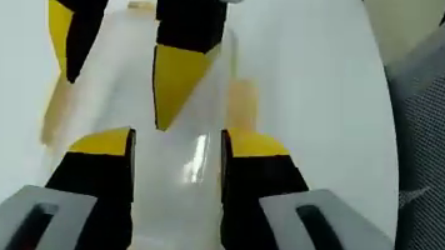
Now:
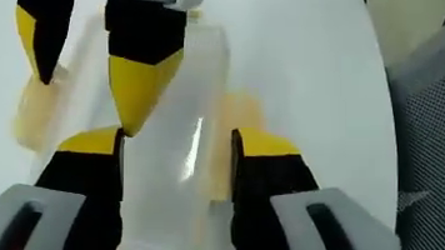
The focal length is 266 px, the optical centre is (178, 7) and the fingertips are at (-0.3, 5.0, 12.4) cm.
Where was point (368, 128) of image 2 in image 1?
[365, 126]
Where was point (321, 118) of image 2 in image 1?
[322, 116]
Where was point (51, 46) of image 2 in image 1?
[84, 41]
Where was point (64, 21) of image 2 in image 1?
[98, 16]
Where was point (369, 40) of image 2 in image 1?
[367, 41]
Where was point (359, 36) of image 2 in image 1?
[359, 38]
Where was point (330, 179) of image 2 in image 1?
[321, 179]
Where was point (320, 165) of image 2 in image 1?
[316, 164]
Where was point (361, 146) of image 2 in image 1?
[359, 145]
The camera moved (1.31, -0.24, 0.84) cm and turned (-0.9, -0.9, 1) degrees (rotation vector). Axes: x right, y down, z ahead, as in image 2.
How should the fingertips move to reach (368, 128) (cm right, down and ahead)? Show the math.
Match in image 1: (365, 126)
Lens distortion: too large to triangulate
Depth by eye ≈ 17.6 cm
Right of the camera ≈ 17.2 cm
Down from the camera ≈ 10.9 cm
Offset = (right, down, depth) − fingertips = (17.2, 10.9, 17.6) − (-0.3, 5.0, 12.4) = (17.5, 5.9, 5.2) cm
Between the fingers? no
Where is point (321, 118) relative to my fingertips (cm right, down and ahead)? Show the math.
Match in image 1: (322, 116)
Lens distortion: too large to triangulate
Depth by eye ≈ 19.2 cm
Right of the camera ≈ 12.4 cm
Down from the camera ≈ 9.6 cm
Offset = (right, down, depth) − fingertips = (12.4, 9.6, 19.2) − (-0.3, 5.0, 12.4) = (12.7, 4.6, 6.8) cm
Between the fingers? no
